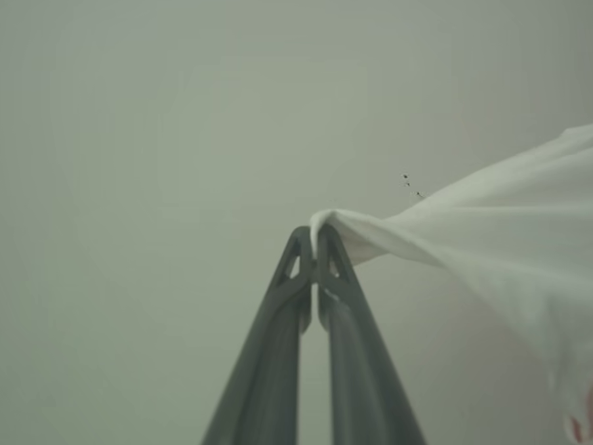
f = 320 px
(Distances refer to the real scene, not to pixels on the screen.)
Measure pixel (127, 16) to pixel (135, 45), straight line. Taking depth into account, pixel (127, 16) and pixel (135, 45) are 3.7 cm apart.
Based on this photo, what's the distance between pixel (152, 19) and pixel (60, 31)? The real-world distance between pixel (152, 19) and pixel (60, 31) is approximately 11.6 cm.
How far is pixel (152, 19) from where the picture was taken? The distance between the lens and pixel (152, 19) is 39.8 cm.
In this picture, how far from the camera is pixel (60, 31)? Pixel (60, 31) lies at roughly 40.2 cm from the camera.
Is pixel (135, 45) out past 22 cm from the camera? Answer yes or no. Yes.
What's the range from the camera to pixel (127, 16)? Pixel (127, 16) appears at a camera distance of 39.8 cm.
